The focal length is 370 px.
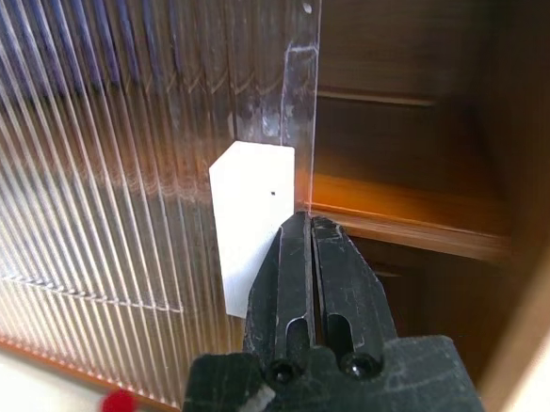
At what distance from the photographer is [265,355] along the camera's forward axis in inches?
2.70

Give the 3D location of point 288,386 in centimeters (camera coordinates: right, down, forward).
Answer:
(0.2, 2.8, 5.8)

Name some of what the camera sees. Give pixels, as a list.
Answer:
- ribbed door [110, 154]

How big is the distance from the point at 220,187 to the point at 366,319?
56 millimetres

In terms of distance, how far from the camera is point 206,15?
10.4 centimetres

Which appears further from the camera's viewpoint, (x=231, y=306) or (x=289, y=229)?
(x=231, y=306)

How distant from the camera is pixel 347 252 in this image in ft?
0.30

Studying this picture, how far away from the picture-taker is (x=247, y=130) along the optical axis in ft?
0.37

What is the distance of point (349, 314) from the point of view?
7.3 cm

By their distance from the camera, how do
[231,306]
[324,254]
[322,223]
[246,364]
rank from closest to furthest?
[246,364] < [324,254] < [322,223] < [231,306]

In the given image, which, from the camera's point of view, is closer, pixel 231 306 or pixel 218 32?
pixel 218 32

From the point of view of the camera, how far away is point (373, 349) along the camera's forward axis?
0.07 m

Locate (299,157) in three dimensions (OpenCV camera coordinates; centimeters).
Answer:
(0.7, -1.5, 11.3)

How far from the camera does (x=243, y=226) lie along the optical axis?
11.1 cm

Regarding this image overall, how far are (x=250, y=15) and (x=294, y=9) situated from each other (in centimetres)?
1.2

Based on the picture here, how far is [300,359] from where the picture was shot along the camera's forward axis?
0.06m
